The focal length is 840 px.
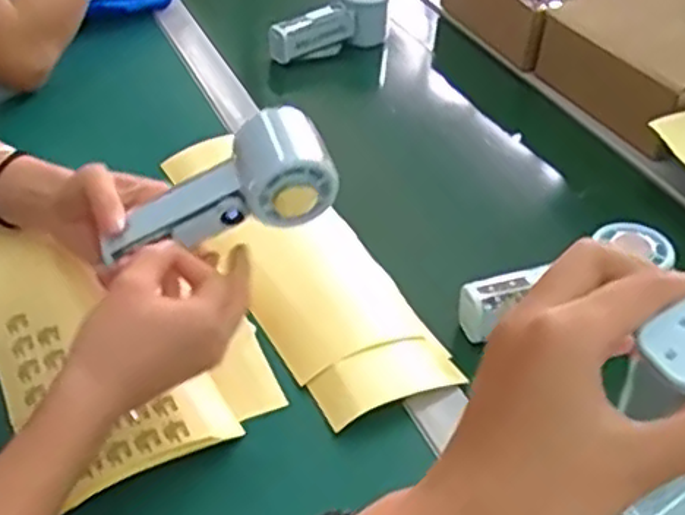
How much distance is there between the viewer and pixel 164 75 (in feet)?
2.921

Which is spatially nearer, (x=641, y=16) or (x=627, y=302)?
(x=627, y=302)

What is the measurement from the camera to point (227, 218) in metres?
0.531

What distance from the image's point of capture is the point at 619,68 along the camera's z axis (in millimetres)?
770

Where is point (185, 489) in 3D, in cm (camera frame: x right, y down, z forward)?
(-9.1, 13.4, 49.0)

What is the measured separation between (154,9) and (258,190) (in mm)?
540

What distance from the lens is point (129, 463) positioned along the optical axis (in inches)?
18.89

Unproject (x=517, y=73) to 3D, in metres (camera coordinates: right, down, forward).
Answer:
(0.198, -0.208, 0.937)

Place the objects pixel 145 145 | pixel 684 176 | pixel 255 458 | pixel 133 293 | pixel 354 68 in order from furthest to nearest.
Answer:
pixel 354 68 > pixel 145 145 > pixel 684 176 > pixel 255 458 > pixel 133 293

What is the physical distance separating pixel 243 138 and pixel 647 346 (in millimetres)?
318

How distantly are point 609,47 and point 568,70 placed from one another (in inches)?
2.54

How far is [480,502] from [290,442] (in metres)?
0.258

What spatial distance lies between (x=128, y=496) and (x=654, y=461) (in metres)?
0.316

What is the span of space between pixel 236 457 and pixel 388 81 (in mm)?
604

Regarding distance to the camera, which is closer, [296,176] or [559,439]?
[559,439]

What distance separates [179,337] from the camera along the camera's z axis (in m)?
0.459

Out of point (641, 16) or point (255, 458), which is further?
point (641, 16)

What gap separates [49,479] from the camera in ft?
1.360

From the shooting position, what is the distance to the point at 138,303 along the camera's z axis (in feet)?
1.466

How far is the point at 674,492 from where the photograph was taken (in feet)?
1.212

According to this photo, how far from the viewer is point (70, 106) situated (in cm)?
80.9

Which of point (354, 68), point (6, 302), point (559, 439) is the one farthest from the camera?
point (354, 68)

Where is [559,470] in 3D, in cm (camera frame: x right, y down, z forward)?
(6.8, 6.6, 26.2)
